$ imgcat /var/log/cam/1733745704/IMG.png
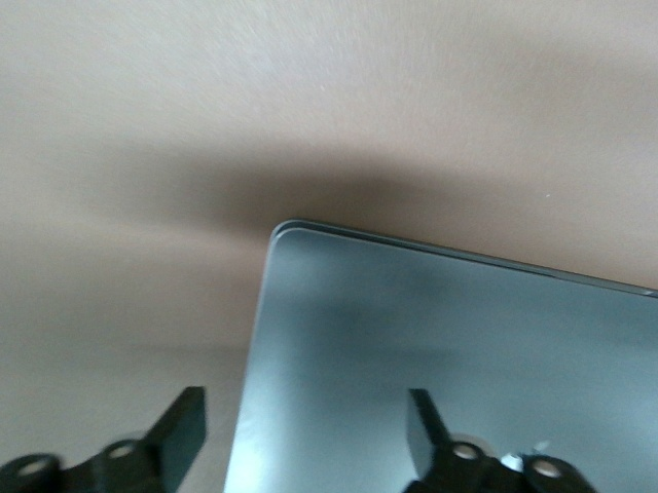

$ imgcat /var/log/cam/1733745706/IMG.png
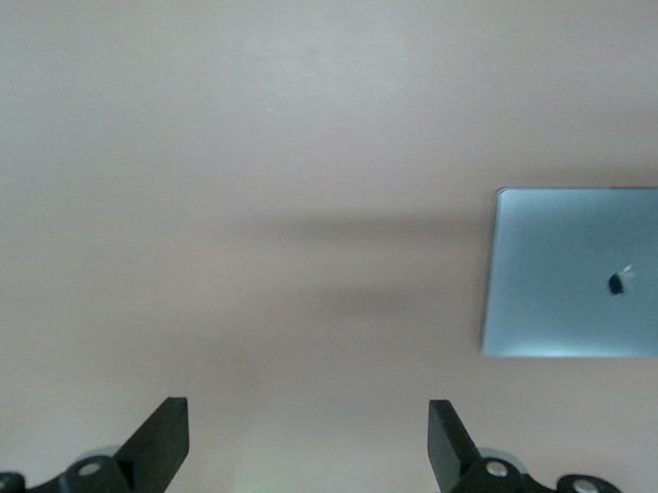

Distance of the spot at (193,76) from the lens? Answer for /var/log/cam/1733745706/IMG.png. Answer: 43.6 cm
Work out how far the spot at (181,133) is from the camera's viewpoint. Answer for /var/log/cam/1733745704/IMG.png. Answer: 14.6 cm
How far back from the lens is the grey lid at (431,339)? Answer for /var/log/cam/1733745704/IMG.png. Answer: 18.3 cm
